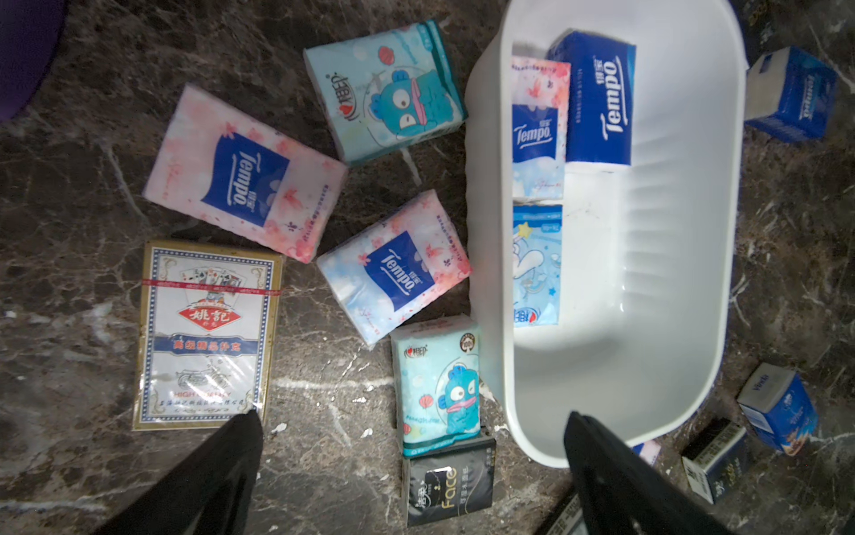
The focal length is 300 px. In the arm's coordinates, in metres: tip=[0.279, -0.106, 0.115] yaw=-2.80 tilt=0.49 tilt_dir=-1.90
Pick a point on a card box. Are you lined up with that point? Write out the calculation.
Card box: at (205, 333)
Going straight down, the gripper lands at: (377, 345)
Offset right in the image ≈ -0.084 m
Offset up in the image ≈ 0.013 m
Image right, in the arm's axes = (cos(yaw), sin(yaw)) = (cos(-2.80), sin(-2.80)) = (-0.942, -0.335)
Image up, in the arm's axes = (-sin(yaw), cos(yaw)) = (0.335, -0.942)
Move = offset right * image right + offset up * image up = -0.084 * (-0.942, -0.335) + 0.013 * (0.335, -0.942) = (0.083, 0.016) m
Target = tip + move = (0.279, -0.106) + (0.083, 0.016) = (0.362, -0.090) m
Length of the move = sqrt(0.083^2 + 0.016^2) = 0.085 m
Lined up (within 0.02 m)? 0.085 >= 0.02, so no
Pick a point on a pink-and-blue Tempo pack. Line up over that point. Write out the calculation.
Pink-and-blue Tempo pack: at (539, 130)
Going straight down, the gripper lands at: (377, 345)
Offset right in the image ≈ 0.093 m
Offset up in the image ≈ 0.112 m
Image right, in the arm's axes = (cos(yaw), sin(yaw)) = (cos(-2.80), sin(-2.80)) = (-0.942, -0.335)
Image up, in the arm's axes = (-sin(yaw), cos(yaw)) = (0.335, -0.942)
Move = offset right * image right + offset up * image up = 0.093 * (-0.942, -0.335) + 0.112 * (0.335, -0.942) = (-0.050, -0.137) m
Target = tip + move = (0.279, -0.106) + (-0.050, -0.137) = (0.229, -0.243) m
Length of the move = sqrt((-0.050)^2 + (-0.137)^2) = 0.146 m
Lined up before the move (within 0.02 m)? 0.146 >= 0.02, so no
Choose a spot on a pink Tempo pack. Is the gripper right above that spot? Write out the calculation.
Pink Tempo pack: at (246, 170)
Going straight down, the gripper lands at: (377, 345)
Offset right in the image ≈ -0.059 m
Offset up in the image ≈ 0.085 m
Image right, in the arm's axes = (cos(yaw), sin(yaw)) = (cos(-2.80), sin(-2.80)) = (-0.942, -0.335)
Image up, in the arm's axes = (-sin(yaw), cos(yaw)) = (0.335, -0.942)
Move = offset right * image right + offset up * image up = -0.059 * (-0.942, -0.335) + 0.085 * (0.335, -0.942) = (0.084, -0.060) m
Target = tip + move = (0.279, -0.106) + (0.084, -0.060) = (0.363, -0.166) m
Length of the move = sqrt(0.084^2 + (-0.060)^2) = 0.103 m
Lined up (within 0.02 m)? 0.103 >= 0.02, so no
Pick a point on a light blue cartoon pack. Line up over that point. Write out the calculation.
Light blue cartoon pack: at (537, 264)
Going straight down, the gripper lands at: (377, 345)
Offset right in the image ≈ 0.098 m
Offset up in the image ≈ 0.039 m
Image right, in the arm's axes = (cos(yaw), sin(yaw)) = (cos(-2.80), sin(-2.80)) = (-0.942, -0.335)
Image up, in the arm's axes = (-sin(yaw), cos(yaw)) = (0.335, -0.942)
Move = offset right * image right + offset up * image up = 0.098 * (-0.942, -0.335) + 0.039 * (0.335, -0.942) = (-0.079, -0.070) m
Target = tip + move = (0.279, -0.106) + (-0.079, -0.070) = (0.200, -0.176) m
Length of the move = sqrt((-0.079)^2 + (-0.070)^2) = 0.106 m
Lined up before the move (within 0.02 m)? 0.106 >= 0.02, so no
